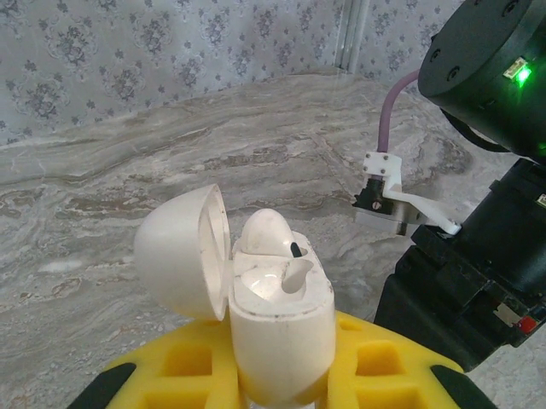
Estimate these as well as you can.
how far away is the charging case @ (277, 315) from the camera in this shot 5.5cm
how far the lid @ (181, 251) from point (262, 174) 36.3cm
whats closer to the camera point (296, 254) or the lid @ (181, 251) The lid @ (181, 251)
